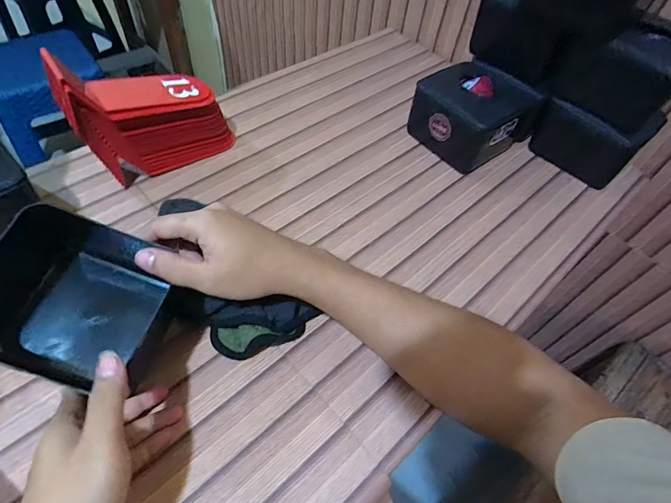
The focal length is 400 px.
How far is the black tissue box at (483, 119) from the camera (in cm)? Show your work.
Edges: (418, 81), (526, 138)
Actual size ≈ 17.5 cm
Apparent size = √((526 - 418)² + (138 - 81)²) = 122 px
Depth = focal length × actual size / apparent size = 400 × 17.5 / 122 = 57.4 cm
